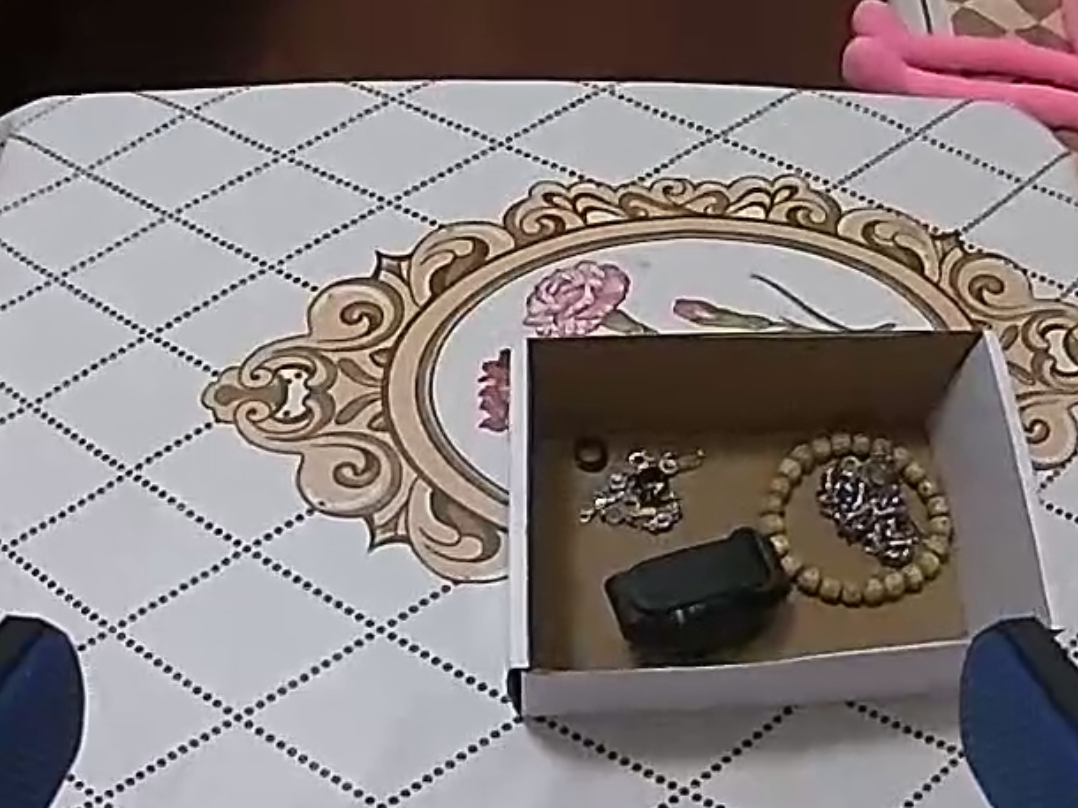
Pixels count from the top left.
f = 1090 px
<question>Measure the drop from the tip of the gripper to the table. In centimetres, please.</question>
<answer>26.3 centimetres.</answer>
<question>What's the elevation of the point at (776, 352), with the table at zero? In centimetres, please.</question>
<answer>6.0 centimetres.</answer>
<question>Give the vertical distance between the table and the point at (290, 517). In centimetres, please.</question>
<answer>0.0 centimetres.</answer>
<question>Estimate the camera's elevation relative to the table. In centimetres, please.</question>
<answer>39.0 centimetres.</answer>
